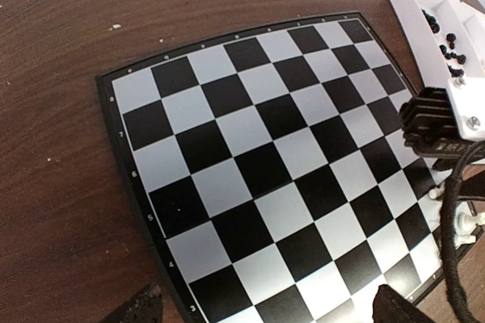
The forward offset of the board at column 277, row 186 from the gripper's fingertips along the gripper's pointing direction is 0.101 metres.
The lateral move that lines the hand up with the board is 0.006 metres right.
